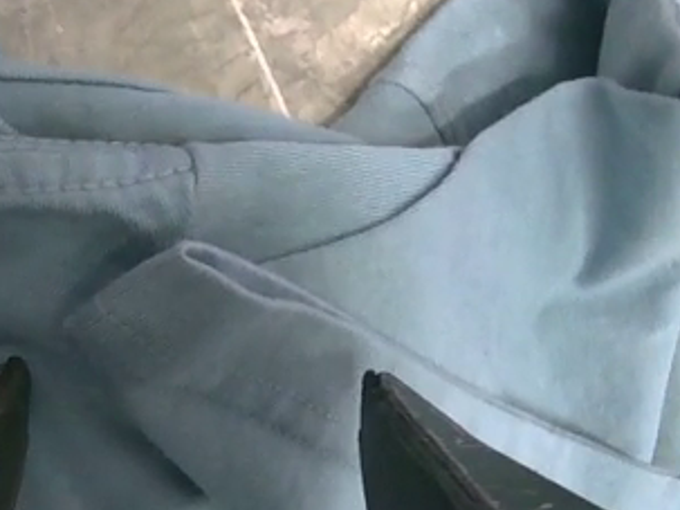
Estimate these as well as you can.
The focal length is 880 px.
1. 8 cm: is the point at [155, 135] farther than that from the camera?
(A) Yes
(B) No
(A)
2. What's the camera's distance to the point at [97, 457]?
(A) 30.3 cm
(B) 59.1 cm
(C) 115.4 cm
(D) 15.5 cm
(D)
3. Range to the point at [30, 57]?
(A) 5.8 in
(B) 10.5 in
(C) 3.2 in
(A)
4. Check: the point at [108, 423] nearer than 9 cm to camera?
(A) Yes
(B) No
(B)
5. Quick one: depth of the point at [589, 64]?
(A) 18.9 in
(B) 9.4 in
(B)
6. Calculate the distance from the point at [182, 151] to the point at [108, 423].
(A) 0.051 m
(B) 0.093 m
(A)
